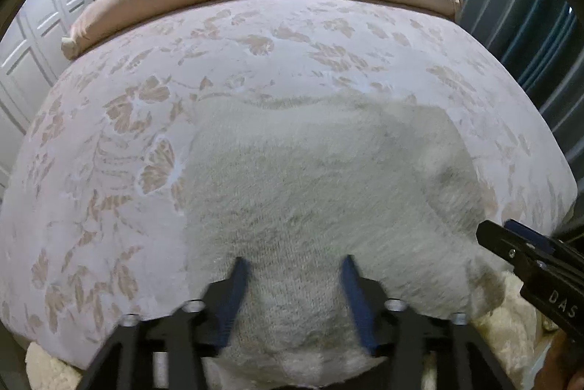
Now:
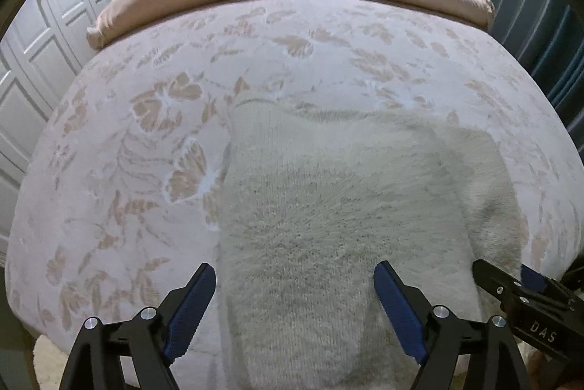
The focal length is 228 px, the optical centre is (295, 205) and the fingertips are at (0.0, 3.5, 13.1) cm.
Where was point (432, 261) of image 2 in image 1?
[385, 221]
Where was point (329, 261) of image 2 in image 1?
[278, 224]
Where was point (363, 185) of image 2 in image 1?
[306, 158]
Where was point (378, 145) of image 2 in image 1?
[326, 122]
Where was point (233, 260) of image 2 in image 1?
[198, 239]
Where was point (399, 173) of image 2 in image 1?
[345, 144]
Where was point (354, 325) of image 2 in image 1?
[307, 284]
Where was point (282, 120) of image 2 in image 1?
[240, 111]
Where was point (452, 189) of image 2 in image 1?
[401, 157]
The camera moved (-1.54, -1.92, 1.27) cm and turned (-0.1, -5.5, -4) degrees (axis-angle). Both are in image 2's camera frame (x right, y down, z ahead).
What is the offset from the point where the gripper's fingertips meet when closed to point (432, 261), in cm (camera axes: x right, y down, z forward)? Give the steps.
Same point in image 1: (385, 221)
Lens distortion: too large to triangulate
Depth: about 12.2 cm
Right of the camera: about 8.6 cm
Down from the camera: about 3.5 cm
Offset = (right, down, depth) - fingertips = (8.6, 3.5, 12.2) - (0.0, 3.5, 13.1) = (8.6, 0.0, -0.9) cm
If I closed now, would that point be between the fingertips? no
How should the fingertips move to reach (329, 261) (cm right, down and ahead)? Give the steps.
Same point in image 1: (278, 224)
Lens distortion: small
With the camera's turn undone = (278, 224) rotated by (0.1, 5.5, 4) degrees = (299, 223)
Disparity in y = 223 - 261 = -38 px
Pixels from centre = 223 - 205 = 18 px
Depth = (focal length * move down - pixels from centre * move ahead) / disparity = (228 * (-1.92) - 18 * 1.27) / (-38) = (-437.76 - 22.86) / (-38) = -460.62 / (-38) = 12.1 cm
Right of the camera = (x - centre x) * depth / focal length = (329 - 295) * 12.1 / 228 = 1.8 cm
Down from the camera = (y - centre y) * depth / focal length = (261 - 205) * 12.1 / 228 = 3.0 cm
Offset = (right, down, depth) - fingertips = (1.8, 3.0, 12.1) - (0.0, 3.5, 13.1) = (1.8, -0.5, -1.0) cm
If I closed now, would that point be between the fingertips? yes
